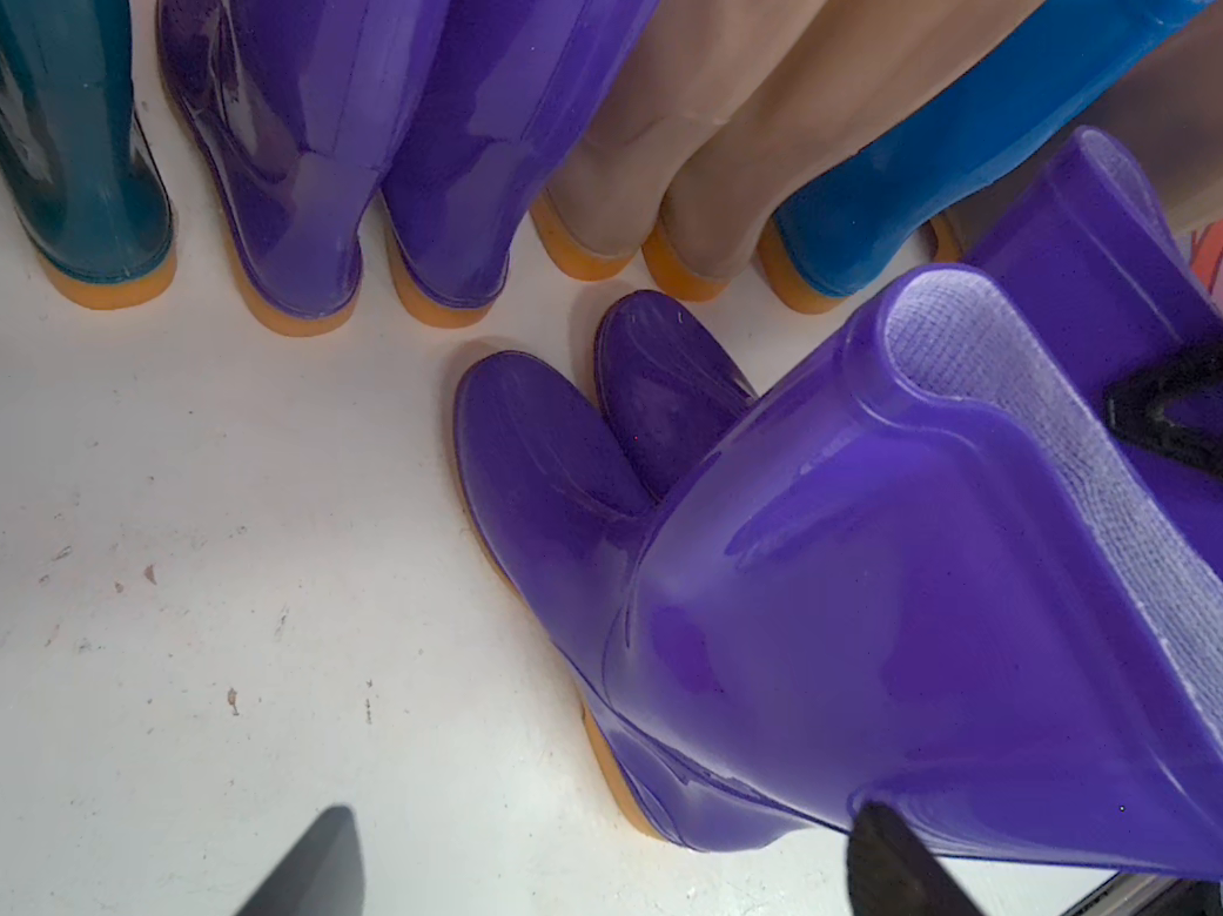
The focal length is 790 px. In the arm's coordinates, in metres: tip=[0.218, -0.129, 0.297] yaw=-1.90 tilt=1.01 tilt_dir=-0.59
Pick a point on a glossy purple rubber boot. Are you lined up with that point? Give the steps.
Glossy purple rubber boot: at (909, 611)
Where the gripper would land, going straight down: (353, 856)
Gap right in the picture ≈ 0.107 m
Gap up in the picture ≈ 0.050 m
Picture right, in the arm's axes = (cos(yaw), sin(yaw)) = (cos(-1.90), sin(-1.90)) = (-0.323, -0.946)
Picture up, in the arm's axes = (-sin(yaw), cos(yaw)) = (0.946, -0.323)
Move = gap right × picture right + gap up × picture up = 0.107 × (-0.323, -0.946) + 0.050 × (0.946, -0.323) = (0.013, -0.117) m
Target = tip + move = (0.218, -0.129) + (0.013, -0.117) = (0.231, -0.246) m
Distance to move = √(0.013² + (-0.117)²) = 0.118 m
Lined up (within 0.02 m)? 0.118 ≥ 0.02, so no
